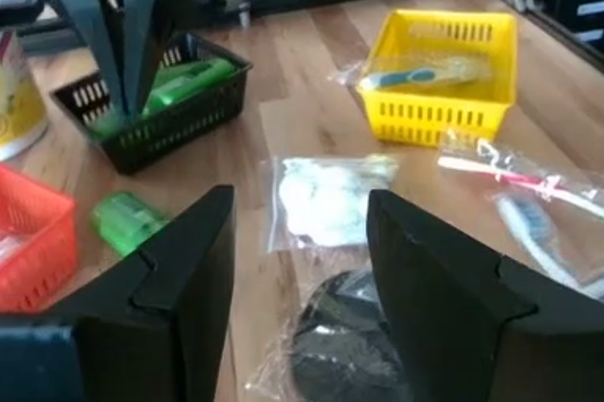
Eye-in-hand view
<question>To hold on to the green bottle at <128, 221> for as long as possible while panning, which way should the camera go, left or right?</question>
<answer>Left</answer>
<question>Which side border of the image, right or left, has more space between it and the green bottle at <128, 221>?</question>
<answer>Right</answer>
